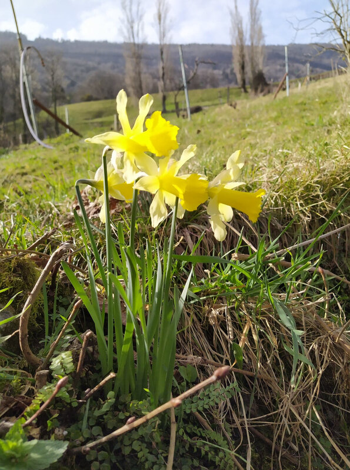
What's the depth to the yellow flower at x=137, y=136, in inches? 19.6
What's the depth to the green flower stem at x=109, y=268, in inches? 20.8
What's the depth to pixel x=173, y=187, in inches? 19.6
What's the depth to the dead twig at x=155, y=412, in inches? 19.1
What's the depth to pixel x=136, y=147, in inches? 19.7
What's the depth to pixel x=217, y=198, in inches? 20.5
Pixel x=255, y=353 — depth, in inches? 27.0
how far the yellow flower at x=137, y=136 from the dead twig at x=155, y=412
[inches] 11.0
